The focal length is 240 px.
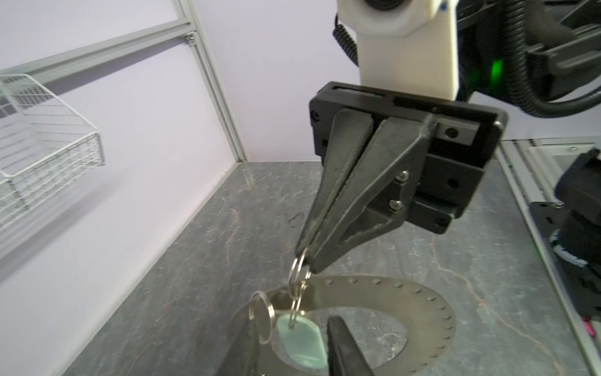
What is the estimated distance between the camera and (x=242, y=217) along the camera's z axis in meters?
0.605

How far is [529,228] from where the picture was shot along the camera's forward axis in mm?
429

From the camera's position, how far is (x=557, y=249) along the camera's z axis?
379mm

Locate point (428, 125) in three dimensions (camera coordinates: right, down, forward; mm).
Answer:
(57, -26, 113)

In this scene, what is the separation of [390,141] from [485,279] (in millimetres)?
381

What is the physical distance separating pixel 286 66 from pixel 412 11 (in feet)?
2.084

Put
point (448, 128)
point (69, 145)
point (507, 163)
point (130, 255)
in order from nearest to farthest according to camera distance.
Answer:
point (448, 128) → point (69, 145) → point (130, 255) → point (507, 163)

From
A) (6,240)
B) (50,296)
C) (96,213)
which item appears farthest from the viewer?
(96,213)

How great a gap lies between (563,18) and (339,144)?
0.162m

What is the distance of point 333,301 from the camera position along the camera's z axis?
0.368ft

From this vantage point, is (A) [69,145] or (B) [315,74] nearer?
(A) [69,145]

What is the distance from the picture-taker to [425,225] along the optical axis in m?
0.146

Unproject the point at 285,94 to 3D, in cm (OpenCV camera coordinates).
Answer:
(-4.4, -25.3, 71.1)

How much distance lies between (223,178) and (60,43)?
46.3 centimetres

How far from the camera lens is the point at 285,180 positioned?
692 millimetres

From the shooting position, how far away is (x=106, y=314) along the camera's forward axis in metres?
0.458

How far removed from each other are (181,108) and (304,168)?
0.379 metres

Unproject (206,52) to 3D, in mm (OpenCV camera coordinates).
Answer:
(-274, -368, 699)

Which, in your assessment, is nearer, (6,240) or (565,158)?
(6,240)

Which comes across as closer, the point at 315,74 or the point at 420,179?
the point at 420,179

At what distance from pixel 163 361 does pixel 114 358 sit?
0.100m

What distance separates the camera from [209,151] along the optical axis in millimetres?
762

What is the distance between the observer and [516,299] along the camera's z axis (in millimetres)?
348
